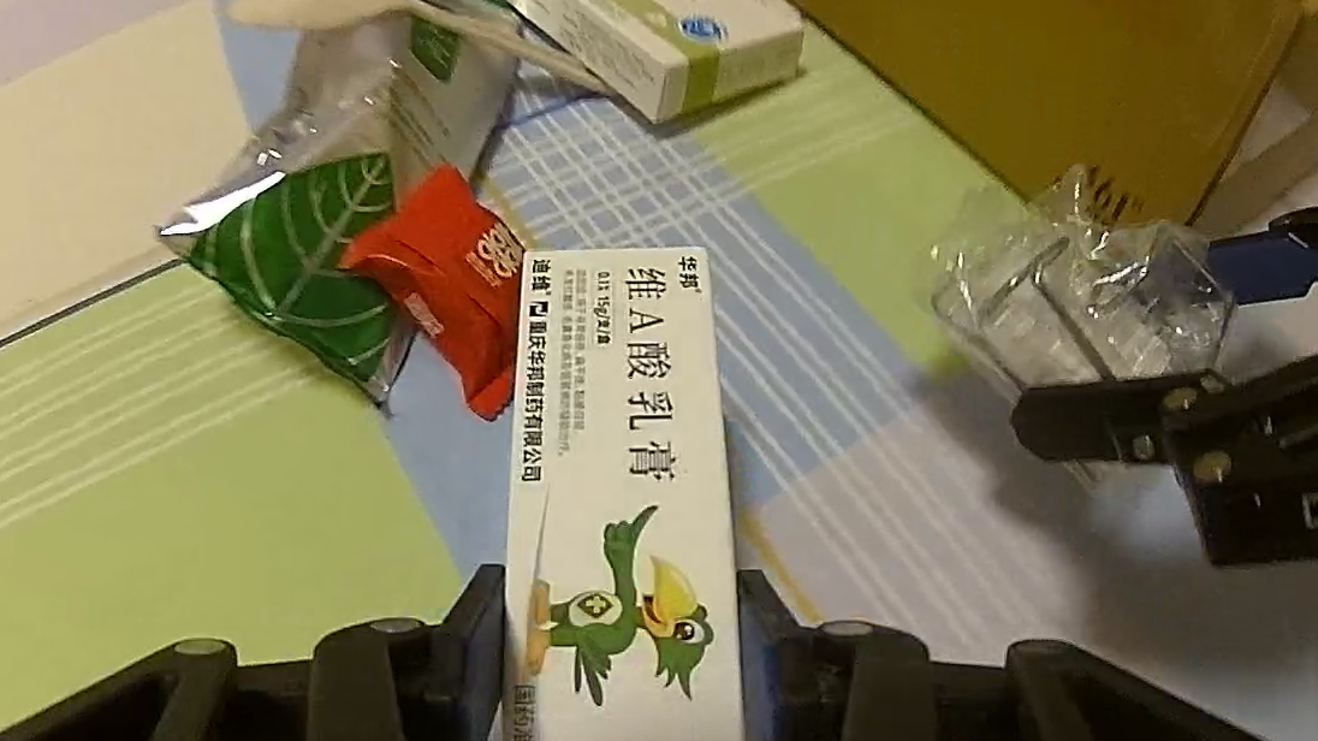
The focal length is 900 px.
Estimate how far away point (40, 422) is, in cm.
23.4
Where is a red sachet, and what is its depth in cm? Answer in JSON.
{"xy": [445, 259], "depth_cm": 23.3}
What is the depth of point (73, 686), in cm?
18.9
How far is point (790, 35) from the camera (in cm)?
30.9
